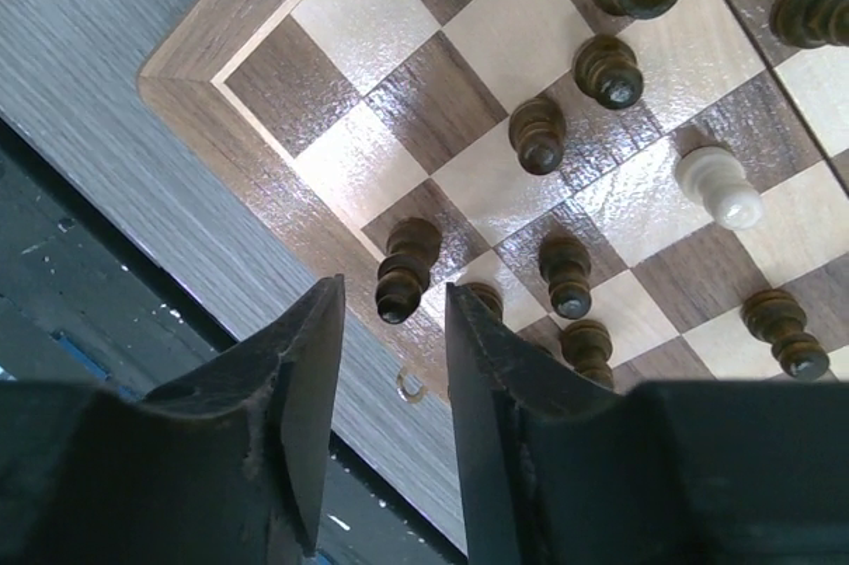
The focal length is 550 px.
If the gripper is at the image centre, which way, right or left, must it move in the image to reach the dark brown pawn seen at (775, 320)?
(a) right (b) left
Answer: a
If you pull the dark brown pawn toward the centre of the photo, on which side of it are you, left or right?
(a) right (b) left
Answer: b
